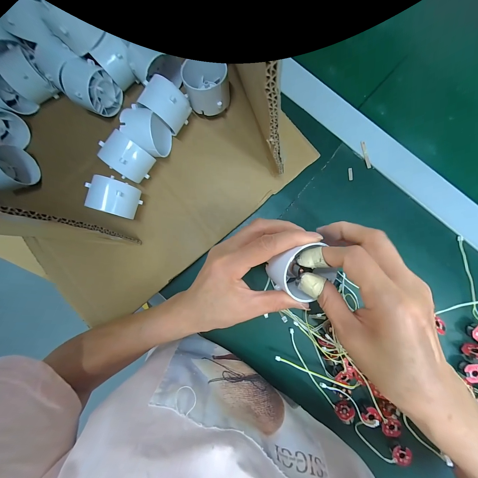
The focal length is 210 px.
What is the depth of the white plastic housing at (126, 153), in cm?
23.8
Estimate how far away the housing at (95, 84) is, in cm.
24.8
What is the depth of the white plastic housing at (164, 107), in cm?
23.9
